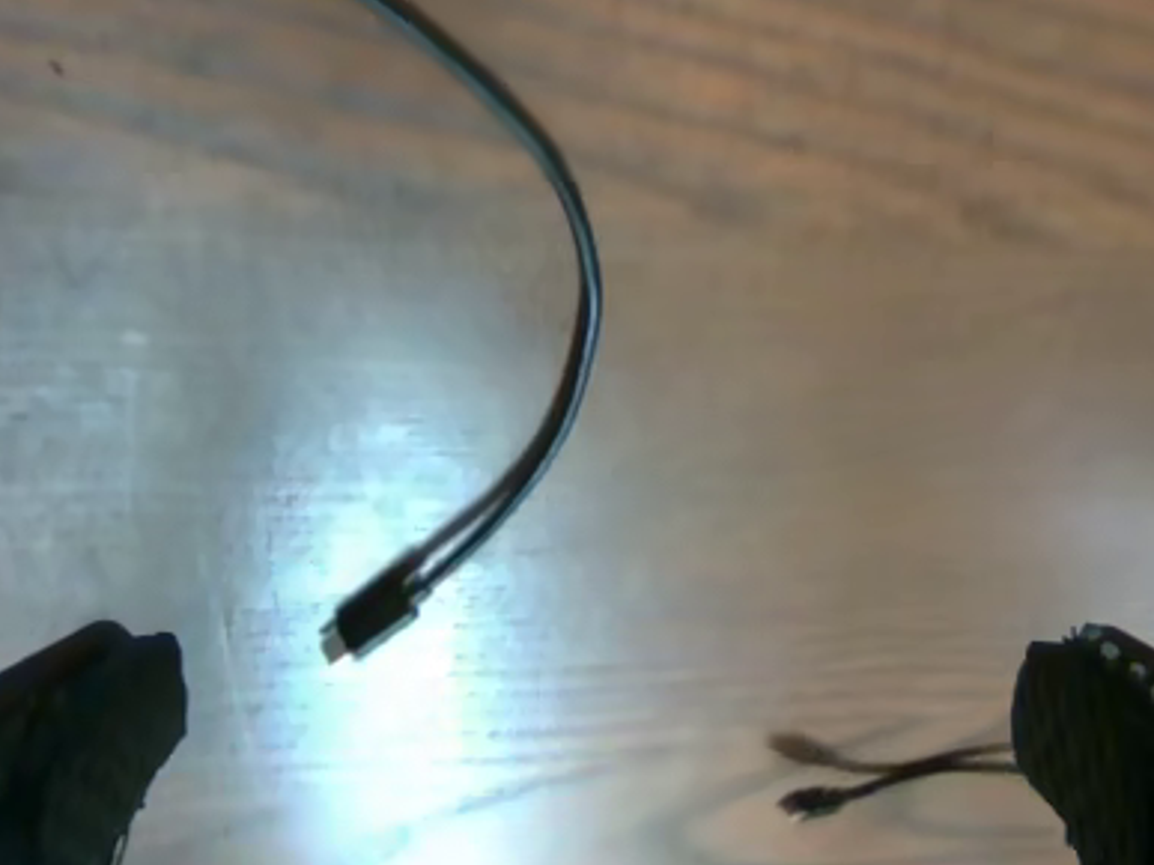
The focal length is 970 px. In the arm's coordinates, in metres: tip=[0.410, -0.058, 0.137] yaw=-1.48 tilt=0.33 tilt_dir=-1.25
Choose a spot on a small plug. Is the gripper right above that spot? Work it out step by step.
Small plug: at (371, 621)
Where the gripper would land: (402, 254)
Offset right in the image: about -0.014 m
Offset up in the image: about -0.103 m
Image right, in the arm's axes = (cos(yaw), sin(yaw)) = (cos(-1.48), sin(-1.48)) = (0.091, -0.996)
Image up, in the arm's axes = (-sin(yaw), cos(yaw)) = (0.996, 0.091)
Move = offset right * image right + offset up * image up = -0.014 * (0.091, -0.996) + (-0.103) * (0.996, 0.091) = (-0.104, 0.005) m
New position = tip + move = (0.410, -0.058) + (-0.104, 0.005) = (0.306, -0.053) m
Length of the move = sqrt((-0.104)^2 + 0.005^2) = 0.104 m
Lined up (within 0.02 m)? 0.104 >= 0.02, so no
